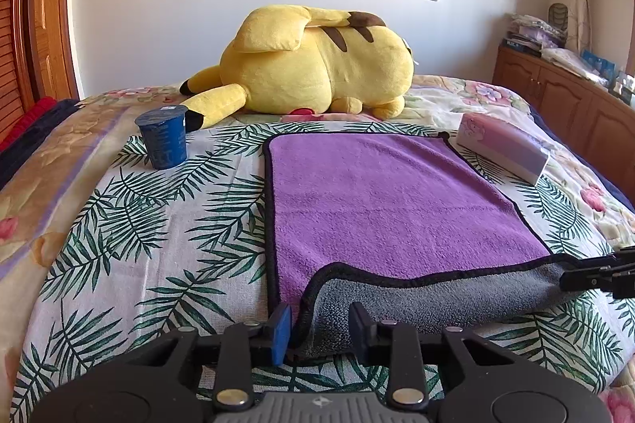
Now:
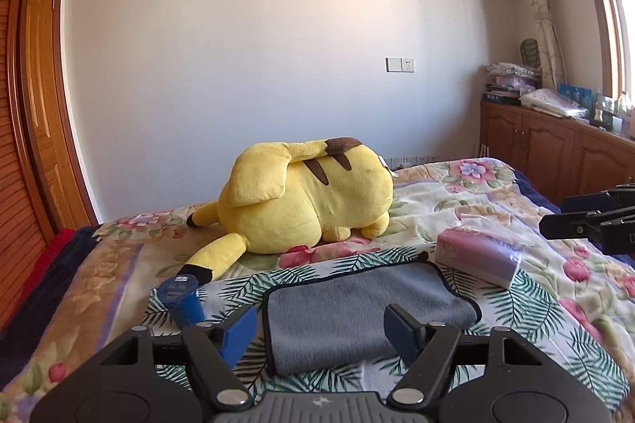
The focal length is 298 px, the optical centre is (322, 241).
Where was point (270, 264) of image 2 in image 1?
[271, 119]
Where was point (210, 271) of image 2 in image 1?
[201, 116]
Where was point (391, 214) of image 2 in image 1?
[405, 104]
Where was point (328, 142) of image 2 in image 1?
[351, 13]
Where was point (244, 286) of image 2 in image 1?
[239, 132]
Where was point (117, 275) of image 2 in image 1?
[94, 130]
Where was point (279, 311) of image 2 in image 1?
[280, 150]
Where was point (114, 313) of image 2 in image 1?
[84, 162]
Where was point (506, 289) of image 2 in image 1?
[532, 185]
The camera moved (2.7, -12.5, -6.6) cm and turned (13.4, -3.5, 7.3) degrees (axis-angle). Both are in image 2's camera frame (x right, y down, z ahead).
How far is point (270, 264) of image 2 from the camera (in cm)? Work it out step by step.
Match in image 1: (271, 119)
Lens distortion: too large to triangulate
Depth by eye ~ 57.4 cm
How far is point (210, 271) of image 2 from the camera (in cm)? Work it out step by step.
Match in image 1: (201, 116)
Lens distortion: too large to triangulate
Depth by eye ~ 51.7 cm
